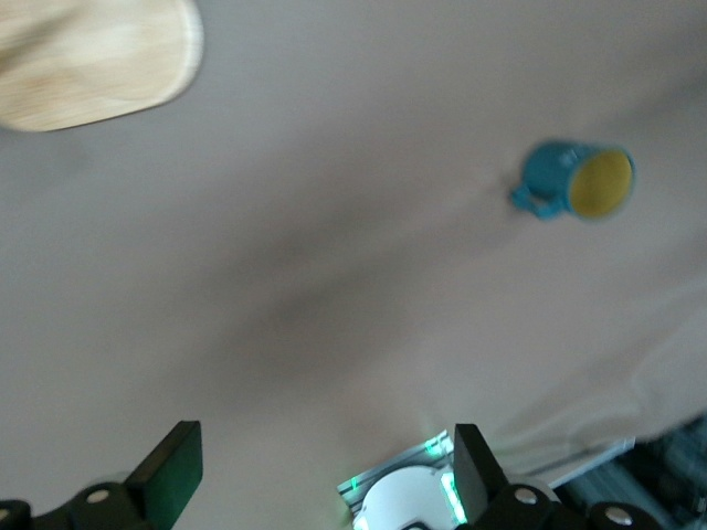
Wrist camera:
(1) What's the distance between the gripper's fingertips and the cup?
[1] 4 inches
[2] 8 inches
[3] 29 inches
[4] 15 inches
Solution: [4]
